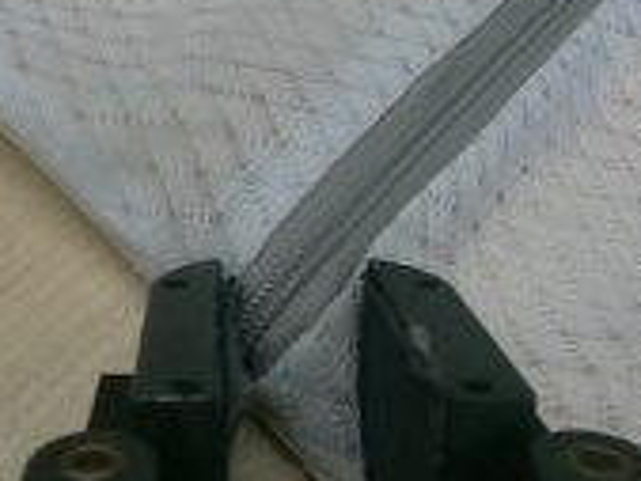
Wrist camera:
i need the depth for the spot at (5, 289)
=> I'd estimate 0.11 metres.
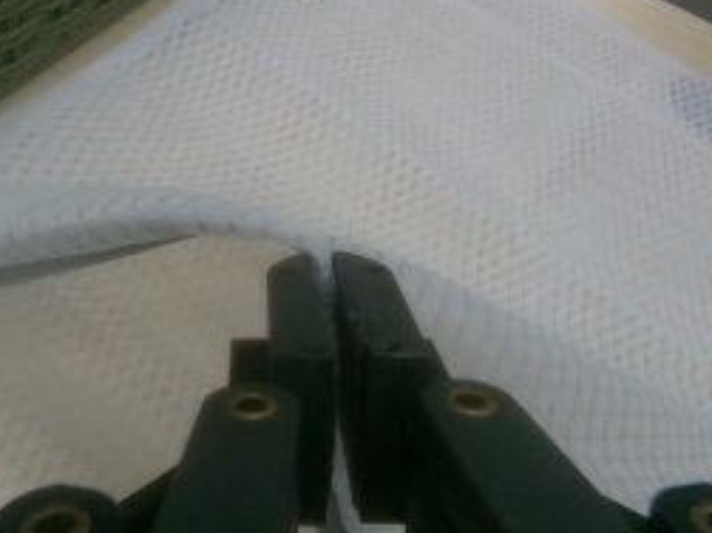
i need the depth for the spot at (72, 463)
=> I'd estimate 0.19 metres.
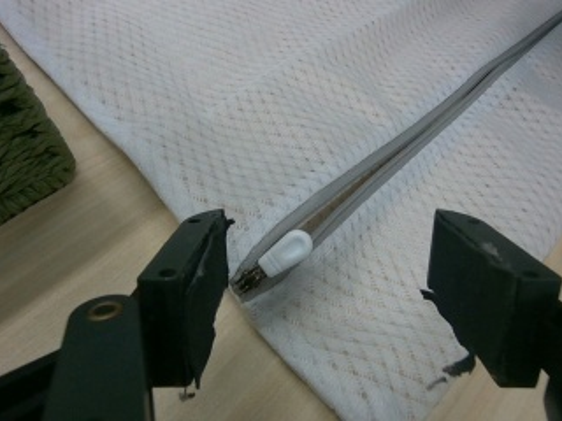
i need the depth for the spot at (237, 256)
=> I'd estimate 0.15 metres.
